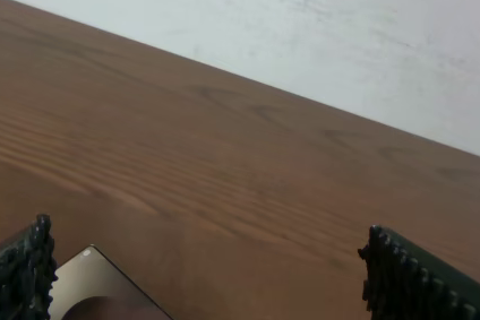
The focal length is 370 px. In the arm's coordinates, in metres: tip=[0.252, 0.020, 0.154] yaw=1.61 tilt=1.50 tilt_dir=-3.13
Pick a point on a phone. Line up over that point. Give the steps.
Phone: at (94, 292)
Going straight down, the gripper lands: below the picture
Error right in the picture: about -0.032 m
Error up in the picture: about 0.079 m
Picture right, in the arm's axes = (cos(yaw), sin(yaw)) = (cos(1.61), sin(1.61)) = (-0.039, 0.999)
Picture up, in the arm's axes = (-sin(yaw), cos(yaw)) = (-0.999, -0.039)
Move = error right * picture right + error up * picture up = -0.032 * (-0.039, 0.999) + 0.079 * (-0.999, -0.039) = (-0.078, -0.035) m
New position = tip + move = (0.252, 0.020) + (-0.078, -0.035) = (0.174, -0.015) m
Distance to move = sqrt((-0.078)^2 + (-0.035)^2) = 0.085 m
Lined up already (within 0.02 m)? 0.085 >= 0.02, so no
